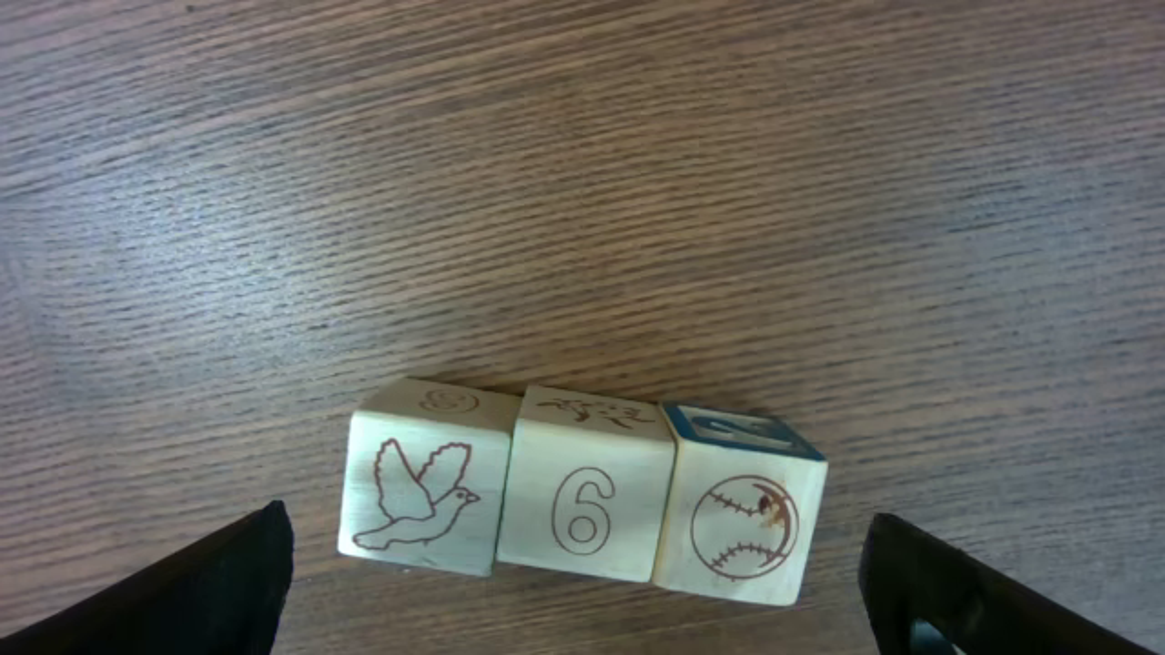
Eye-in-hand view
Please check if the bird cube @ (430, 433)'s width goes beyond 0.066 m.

no

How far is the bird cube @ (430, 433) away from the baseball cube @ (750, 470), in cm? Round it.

6 cm

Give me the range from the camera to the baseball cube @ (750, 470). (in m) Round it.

0.11 m

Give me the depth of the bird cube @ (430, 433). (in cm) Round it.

11 cm

